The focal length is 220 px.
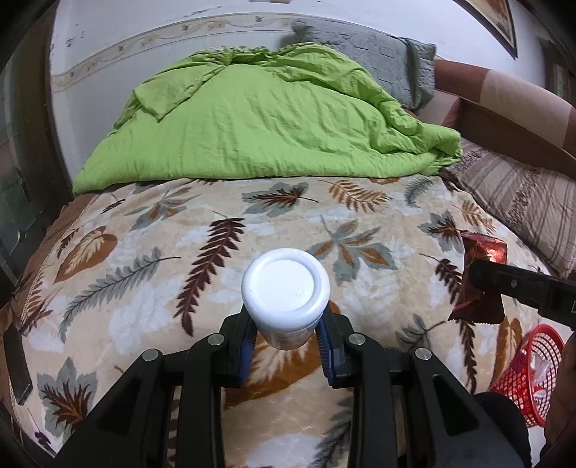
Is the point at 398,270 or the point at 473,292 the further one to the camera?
the point at 398,270

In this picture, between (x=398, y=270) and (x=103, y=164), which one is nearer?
(x=398, y=270)

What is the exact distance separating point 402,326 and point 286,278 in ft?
0.746

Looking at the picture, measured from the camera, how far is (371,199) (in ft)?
1.492

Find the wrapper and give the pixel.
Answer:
[485, 304]

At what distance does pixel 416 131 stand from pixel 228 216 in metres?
0.641

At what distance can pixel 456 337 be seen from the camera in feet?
0.667

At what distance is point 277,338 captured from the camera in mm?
81

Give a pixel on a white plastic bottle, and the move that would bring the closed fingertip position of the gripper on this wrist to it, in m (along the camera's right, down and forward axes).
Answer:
[285,287], offset (0.000, -0.019, -0.061)

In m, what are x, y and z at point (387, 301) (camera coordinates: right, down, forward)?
(0.131, 0.081, 0.259)

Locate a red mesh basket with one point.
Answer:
(522, 367)

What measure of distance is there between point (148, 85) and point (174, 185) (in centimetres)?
41.7

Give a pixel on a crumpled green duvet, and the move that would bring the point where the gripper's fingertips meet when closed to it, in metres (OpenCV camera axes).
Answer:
(259, 118), offset (-0.077, -0.369, 0.415)

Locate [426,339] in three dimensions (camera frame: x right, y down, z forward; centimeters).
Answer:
(16.8, 12.1, 20.9)

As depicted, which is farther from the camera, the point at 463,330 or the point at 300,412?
the point at 463,330

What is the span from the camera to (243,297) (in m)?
0.069

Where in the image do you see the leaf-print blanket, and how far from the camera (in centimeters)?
[143, 273], 27.4 centimeters

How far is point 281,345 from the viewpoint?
94 mm

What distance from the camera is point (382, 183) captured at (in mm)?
551

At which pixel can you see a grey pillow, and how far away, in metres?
[381,61], 0.632 metres

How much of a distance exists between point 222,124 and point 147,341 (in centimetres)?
51.5

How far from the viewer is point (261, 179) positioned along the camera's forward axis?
0.536m

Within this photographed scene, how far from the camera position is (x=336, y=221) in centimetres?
39.5
